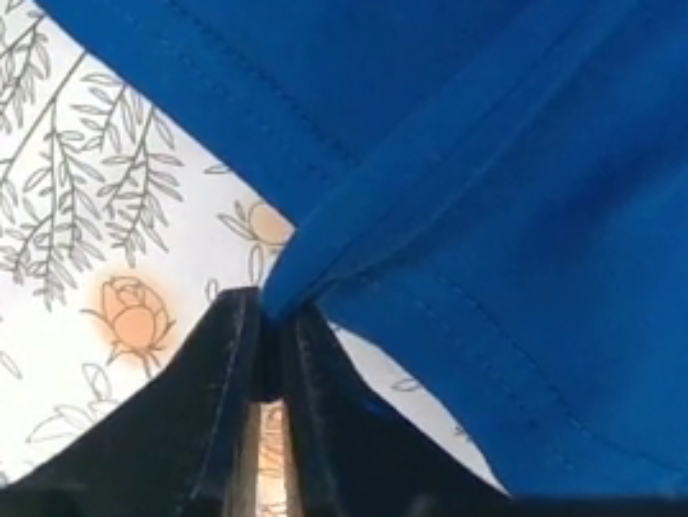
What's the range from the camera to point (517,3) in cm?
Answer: 15.4
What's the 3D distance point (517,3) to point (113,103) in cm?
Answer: 7.9
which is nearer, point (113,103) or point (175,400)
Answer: point (175,400)
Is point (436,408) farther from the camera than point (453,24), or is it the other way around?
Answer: point (436,408)
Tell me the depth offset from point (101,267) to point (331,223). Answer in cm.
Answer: -4.0
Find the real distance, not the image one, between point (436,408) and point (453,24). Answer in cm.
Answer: 8.0
